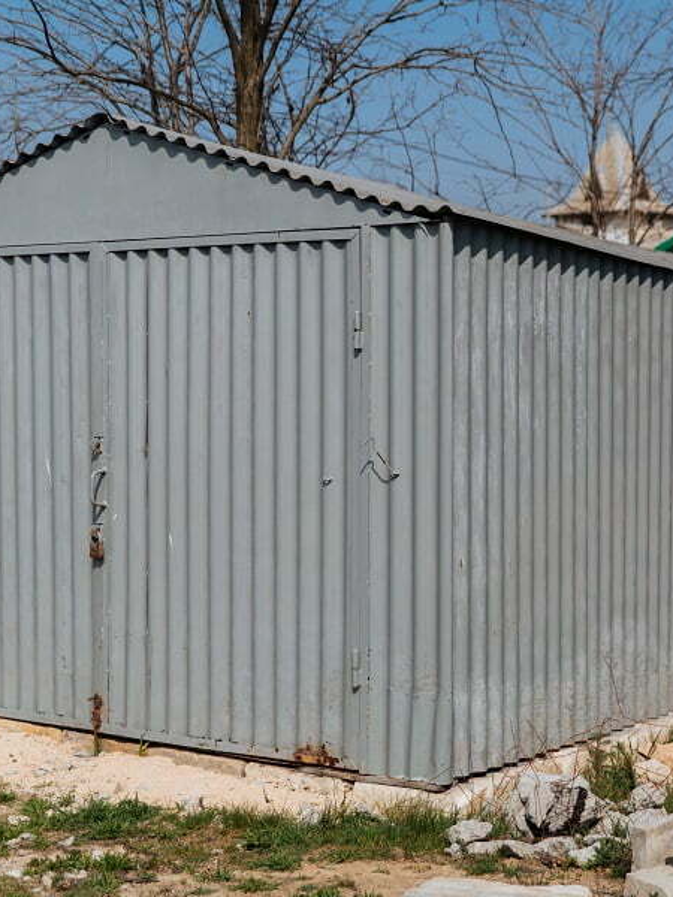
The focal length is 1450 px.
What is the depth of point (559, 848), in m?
5.895
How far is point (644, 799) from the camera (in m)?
6.512
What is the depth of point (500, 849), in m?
5.945
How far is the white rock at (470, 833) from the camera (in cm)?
609.4
